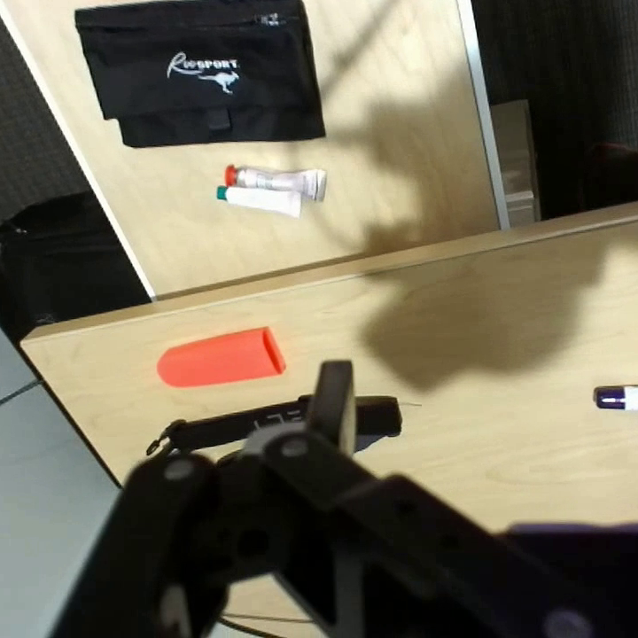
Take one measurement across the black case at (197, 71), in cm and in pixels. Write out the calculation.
Physical size ≈ 17.0 cm
Edge pixels: (92, 76), (314, 67)
Apparent size = √((314 - 92)² + (76 - 67)²) = 222 px
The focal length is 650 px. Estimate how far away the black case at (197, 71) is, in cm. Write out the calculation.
Depth = focal length · physical size / apparent size = 650 · 17.0 / 222 = 49.8 cm
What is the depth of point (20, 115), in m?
1.264
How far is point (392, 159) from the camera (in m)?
0.520
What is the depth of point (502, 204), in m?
0.532
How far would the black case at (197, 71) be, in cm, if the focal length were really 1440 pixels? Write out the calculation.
Depth = focal length · physical size / apparent size = 1440 · 17.0 / 222 = 110.3 cm
